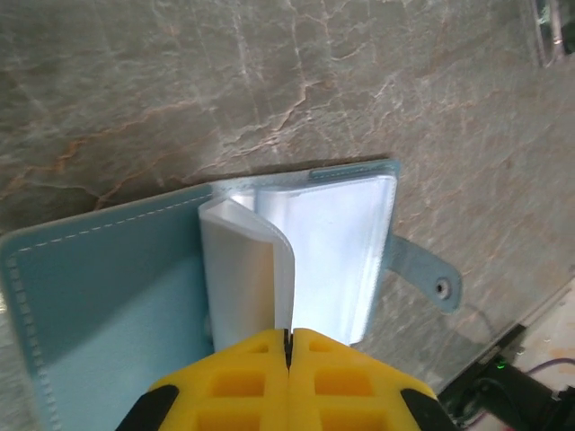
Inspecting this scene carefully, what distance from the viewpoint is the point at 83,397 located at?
11.3cm

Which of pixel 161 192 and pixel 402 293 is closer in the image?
pixel 161 192

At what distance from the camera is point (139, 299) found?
0.113 metres

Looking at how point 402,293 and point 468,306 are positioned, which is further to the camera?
point 468,306

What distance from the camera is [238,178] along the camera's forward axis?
4.82 inches

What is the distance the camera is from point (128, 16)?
87 millimetres

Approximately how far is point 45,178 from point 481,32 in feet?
0.673

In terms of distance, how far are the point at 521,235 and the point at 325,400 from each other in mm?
359

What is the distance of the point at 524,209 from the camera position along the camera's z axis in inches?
12.53

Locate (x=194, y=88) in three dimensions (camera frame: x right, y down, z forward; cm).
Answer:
(-2.6, -3.7, 10.3)

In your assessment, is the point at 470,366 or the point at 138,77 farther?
the point at 470,366

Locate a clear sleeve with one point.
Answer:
(252, 260)

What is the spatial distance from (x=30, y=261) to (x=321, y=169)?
0.102m

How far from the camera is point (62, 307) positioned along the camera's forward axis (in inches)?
3.90

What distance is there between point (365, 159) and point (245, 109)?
67 millimetres

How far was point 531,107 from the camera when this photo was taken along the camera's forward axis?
0.250 meters

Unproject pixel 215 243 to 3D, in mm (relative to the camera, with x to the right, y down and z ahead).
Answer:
(-21, 9, 111)

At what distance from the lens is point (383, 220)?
17.2 centimetres
